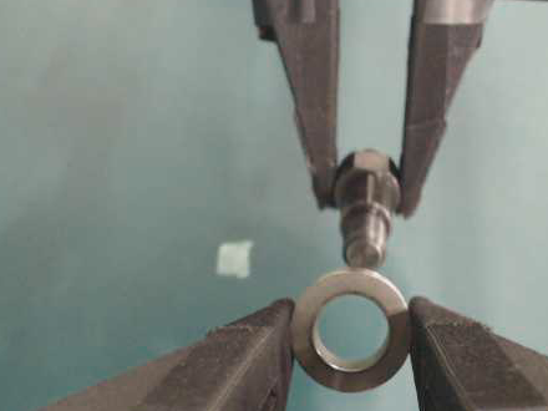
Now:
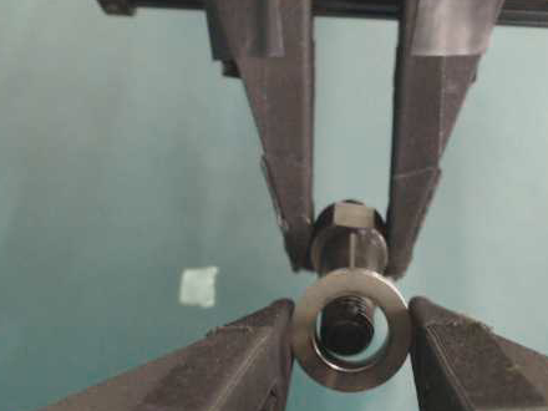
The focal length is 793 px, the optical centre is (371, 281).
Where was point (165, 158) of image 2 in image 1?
[201, 143]
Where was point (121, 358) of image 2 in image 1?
[165, 321]
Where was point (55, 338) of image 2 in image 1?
[105, 302]
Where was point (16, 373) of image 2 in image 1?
[71, 332]
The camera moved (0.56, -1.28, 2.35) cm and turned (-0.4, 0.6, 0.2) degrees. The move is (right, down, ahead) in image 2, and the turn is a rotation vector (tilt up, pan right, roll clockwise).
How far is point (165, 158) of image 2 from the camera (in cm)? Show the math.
In image 1: (201, 143)
Lens distortion: small
Without the rotation = (201, 143) rotated by (0.4, -0.6, -0.2) degrees = (192, 138)
Parallax in x = 192 - 165 = 27 px
Pixels from centre = 192 - 371 = -179 px
Depth = (focal length * move right - pixels from centre * move ahead) / parallax = (793 * 0.56 - (-179) * 2.35) / 27 = (444.08 - (-420.65)) / 27 = 864.73 / 27 = 32.0 cm
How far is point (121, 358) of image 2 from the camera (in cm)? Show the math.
In image 1: (165, 321)
Lens distortion: small
Without the rotation = (165, 321) rotated by (0.4, -0.6, -0.2) degrees = (156, 316)
Parallax in y = 316 - 358 = -42 px
Pixels from centre = 316 - 281 = 35 px
Depth = (focal length * move down - pixels from centre * move ahead) / parallax = (793 * (-1.28) - 35 * 2.35) / (-42) = (-1015.04 - 82.25) / (-42) = -1097.29 / (-42) = 26.1 cm
